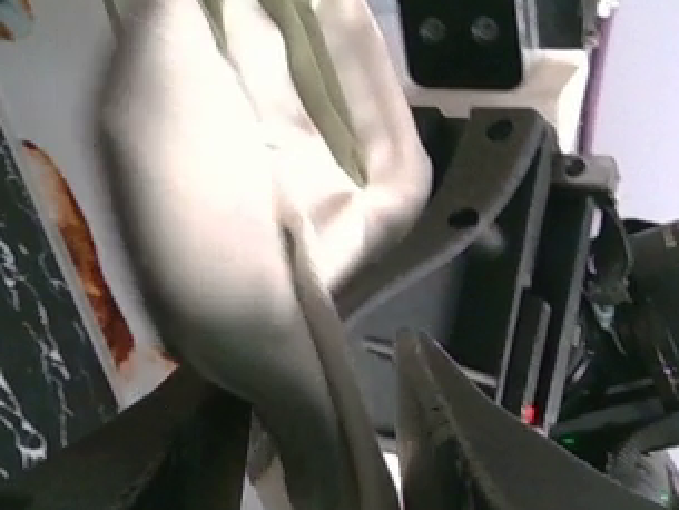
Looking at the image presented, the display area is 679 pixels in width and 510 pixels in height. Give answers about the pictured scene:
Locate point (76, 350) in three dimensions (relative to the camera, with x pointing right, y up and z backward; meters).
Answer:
(-0.226, -0.082, -0.750)

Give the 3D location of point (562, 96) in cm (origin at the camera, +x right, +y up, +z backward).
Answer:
(6.9, 4.9, -27.0)

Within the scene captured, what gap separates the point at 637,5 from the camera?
64.0 cm

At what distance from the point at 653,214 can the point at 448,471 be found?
60.7 cm

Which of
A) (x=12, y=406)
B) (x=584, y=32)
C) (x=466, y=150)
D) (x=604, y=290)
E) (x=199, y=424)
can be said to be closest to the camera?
(x=199, y=424)

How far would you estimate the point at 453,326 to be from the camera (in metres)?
0.237

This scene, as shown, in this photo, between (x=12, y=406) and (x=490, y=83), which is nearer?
(x=490, y=83)

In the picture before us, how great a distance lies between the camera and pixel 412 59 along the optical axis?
0.287 m

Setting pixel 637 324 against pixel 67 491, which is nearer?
pixel 67 491

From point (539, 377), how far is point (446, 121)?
78 millimetres

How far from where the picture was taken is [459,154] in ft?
0.799

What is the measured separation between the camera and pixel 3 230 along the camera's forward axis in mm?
729

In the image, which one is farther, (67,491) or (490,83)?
(490,83)

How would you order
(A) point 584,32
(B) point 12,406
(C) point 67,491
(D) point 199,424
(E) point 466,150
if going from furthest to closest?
(B) point 12,406
(A) point 584,32
(E) point 466,150
(D) point 199,424
(C) point 67,491

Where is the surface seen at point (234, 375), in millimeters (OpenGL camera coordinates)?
(-14, -16, -117)

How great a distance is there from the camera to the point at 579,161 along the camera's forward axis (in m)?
0.254

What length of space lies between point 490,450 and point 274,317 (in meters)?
0.039

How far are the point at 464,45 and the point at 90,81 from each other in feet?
2.045

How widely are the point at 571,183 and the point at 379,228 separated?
6.5cm

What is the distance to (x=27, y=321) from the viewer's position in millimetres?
712

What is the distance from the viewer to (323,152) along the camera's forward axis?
0.672 ft

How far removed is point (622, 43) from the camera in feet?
2.126

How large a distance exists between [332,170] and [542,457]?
12.8 centimetres
